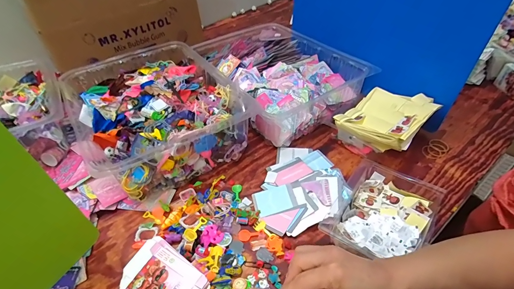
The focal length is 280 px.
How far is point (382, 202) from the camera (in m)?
0.509
